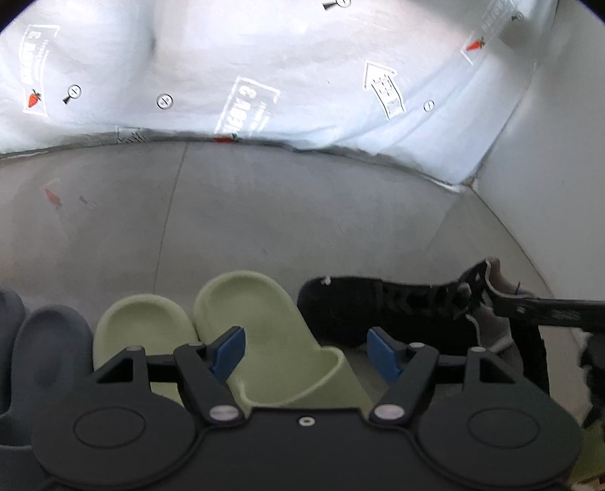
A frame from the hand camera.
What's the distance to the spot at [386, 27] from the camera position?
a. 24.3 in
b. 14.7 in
b
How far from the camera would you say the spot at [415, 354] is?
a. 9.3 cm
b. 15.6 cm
a
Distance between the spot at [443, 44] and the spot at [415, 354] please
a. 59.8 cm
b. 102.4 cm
a
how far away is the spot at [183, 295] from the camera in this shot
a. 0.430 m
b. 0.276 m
b
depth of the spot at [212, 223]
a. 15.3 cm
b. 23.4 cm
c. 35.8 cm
c
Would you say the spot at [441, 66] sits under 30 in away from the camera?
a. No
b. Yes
b
